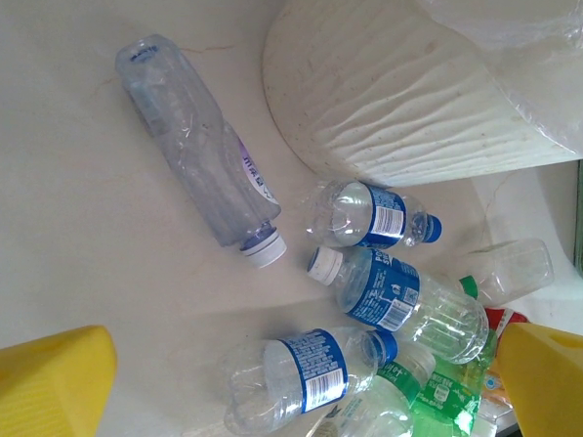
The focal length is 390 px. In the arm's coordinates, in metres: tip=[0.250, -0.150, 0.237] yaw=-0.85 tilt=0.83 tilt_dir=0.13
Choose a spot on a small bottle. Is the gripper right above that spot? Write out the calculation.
Small bottle: pixel (352, 212)
Where the gripper would land: (149, 305)
Gap right in the image: about 0.145 m
Gap up in the image: about 0.071 m
Image right, in the arm's axes = (cos(yaw), sin(yaw)) = (cos(-0.85), sin(-0.85)) = (0.660, -0.751)
Image up, in the arm's axes = (-sin(yaw), cos(yaw)) = (0.751, 0.660)
Move = gap right * image right + gap up * image up = 0.145 * (0.660, -0.751) + 0.071 * (0.751, 0.660) = (0.149, -0.062) m
Goal = tip + move = (0.250, -0.150) + (0.149, -0.062) = (0.399, -0.212) m
Length of the move = sqrt(0.149^2 + (-0.062)^2) = 0.161 m
Lined up (within 0.02 m)? 0.161 >= 0.02, so no
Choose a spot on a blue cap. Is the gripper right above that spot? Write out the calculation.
Blue cap: pixel (434, 226)
Where the gripper would land: (149, 305)
Gap right in the image: about 0.260 m
Gap up in the image: about 0.069 m
Image right, in the arm's axes = (cos(yaw), sin(yaw)) = (cos(-0.85), sin(-0.85)) = (0.660, -0.751)
Image up, in the arm's axes = (-sin(yaw), cos(yaw)) = (0.751, 0.660)
Move = gap right * image right + gap up * image up = 0.260 * (0.660, -0.751) + 0.069 * (0.751, 0.660) = (0.223, -0.150) m
Goal = tip + move = (0.250, -0.150) + (0.223, -0.150) = (0.473, -0.300) m
Length of the move = sqrt(0.223^2 + (-0.150)^2) = 0.269 m
Lined up (within 0.02 m)? 0.269 >= 0.02, so no
